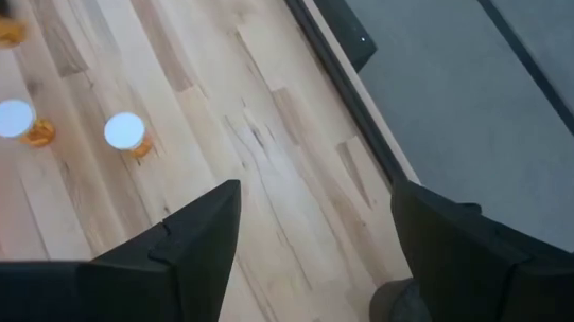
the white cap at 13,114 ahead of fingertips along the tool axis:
28 cm
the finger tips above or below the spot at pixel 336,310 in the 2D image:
above
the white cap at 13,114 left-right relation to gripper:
left
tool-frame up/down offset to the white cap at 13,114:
down: 6 cm
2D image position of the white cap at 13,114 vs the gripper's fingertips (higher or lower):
higher
